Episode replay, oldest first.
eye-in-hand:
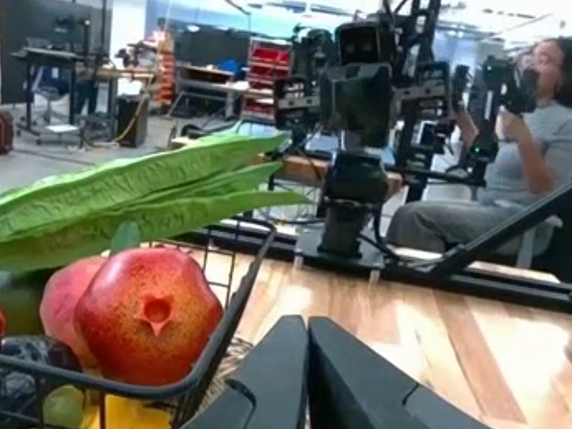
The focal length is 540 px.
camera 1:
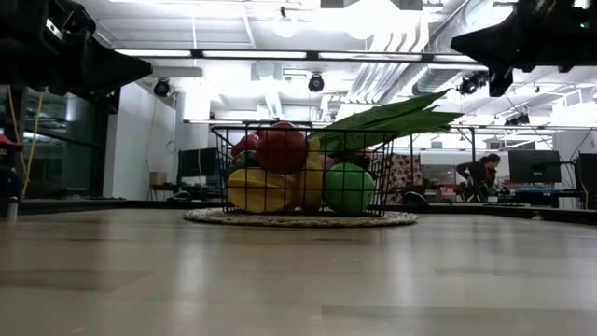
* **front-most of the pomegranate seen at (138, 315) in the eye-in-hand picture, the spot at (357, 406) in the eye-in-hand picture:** The spot at (357, 406) in the eye-in-hand picture.
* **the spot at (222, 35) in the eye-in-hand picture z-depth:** 514.2 cm.
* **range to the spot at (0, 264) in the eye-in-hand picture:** 34.0 cm.
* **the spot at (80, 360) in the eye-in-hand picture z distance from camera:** 27.4 cm.
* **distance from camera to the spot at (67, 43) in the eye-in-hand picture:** 507.7 cm.
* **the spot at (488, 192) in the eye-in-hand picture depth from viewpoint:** 188.9 cm.
